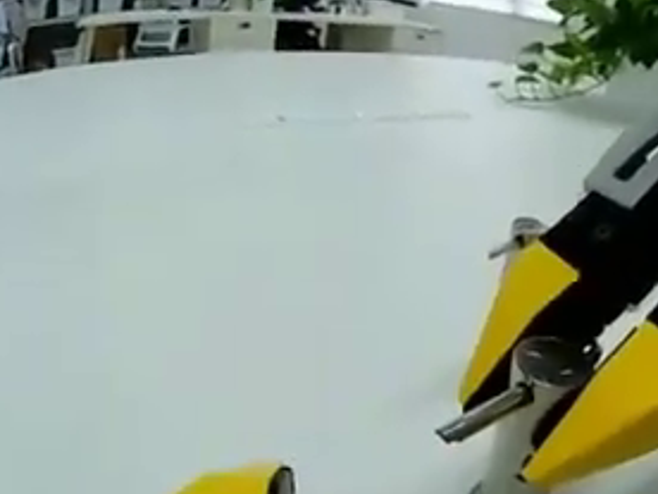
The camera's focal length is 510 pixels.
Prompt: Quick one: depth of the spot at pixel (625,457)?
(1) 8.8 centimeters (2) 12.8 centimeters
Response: 1

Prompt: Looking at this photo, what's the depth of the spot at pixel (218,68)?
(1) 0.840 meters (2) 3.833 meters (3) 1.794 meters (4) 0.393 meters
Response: 1

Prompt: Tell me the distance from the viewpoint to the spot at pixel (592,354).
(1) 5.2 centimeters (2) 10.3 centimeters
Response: 2

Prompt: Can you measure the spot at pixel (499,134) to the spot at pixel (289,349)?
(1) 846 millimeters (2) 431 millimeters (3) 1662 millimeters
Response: 2

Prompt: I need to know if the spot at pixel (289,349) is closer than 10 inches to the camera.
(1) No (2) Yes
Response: 2

